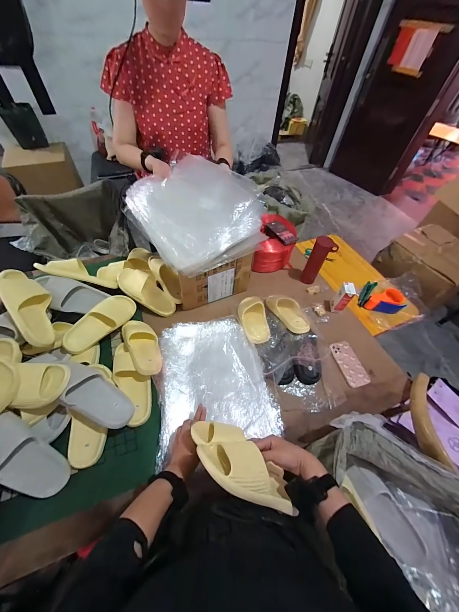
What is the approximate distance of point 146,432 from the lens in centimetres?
66.5

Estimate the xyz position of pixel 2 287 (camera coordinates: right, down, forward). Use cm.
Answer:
(-63.9, -5.2, 65.9)

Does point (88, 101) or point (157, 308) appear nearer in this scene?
point (157, 308)

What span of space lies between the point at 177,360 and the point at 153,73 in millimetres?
954

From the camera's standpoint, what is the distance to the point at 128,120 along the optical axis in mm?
853

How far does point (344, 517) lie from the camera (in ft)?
1.311

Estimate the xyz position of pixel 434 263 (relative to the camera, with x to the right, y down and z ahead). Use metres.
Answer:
(1.272, -0.265, 1.452)

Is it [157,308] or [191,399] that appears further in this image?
[157,308]

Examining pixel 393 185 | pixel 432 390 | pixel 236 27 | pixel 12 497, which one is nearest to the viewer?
pixel 12 497

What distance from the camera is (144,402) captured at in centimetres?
68.6

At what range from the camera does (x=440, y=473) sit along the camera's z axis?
571 millimetres

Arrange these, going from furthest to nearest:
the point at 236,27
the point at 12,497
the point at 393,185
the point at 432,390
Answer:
the point at 393,185 → the point at 236,27 → the point at 432,390 → the point at 12,497

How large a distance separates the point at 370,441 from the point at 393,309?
55.8 centimetres

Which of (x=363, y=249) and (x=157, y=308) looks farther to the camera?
(x=363, y=249)

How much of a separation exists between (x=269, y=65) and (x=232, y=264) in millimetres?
2124

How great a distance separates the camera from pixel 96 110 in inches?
72.83

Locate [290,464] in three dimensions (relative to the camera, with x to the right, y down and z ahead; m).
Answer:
(0.122, 0.318, 0.469)

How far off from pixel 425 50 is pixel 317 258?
2093 millimetres

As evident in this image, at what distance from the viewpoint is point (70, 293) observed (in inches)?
30.40

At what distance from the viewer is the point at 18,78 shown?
4.973 feet

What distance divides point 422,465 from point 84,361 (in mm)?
959

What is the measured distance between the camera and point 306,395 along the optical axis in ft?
2.456

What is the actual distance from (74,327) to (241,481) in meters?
0.643
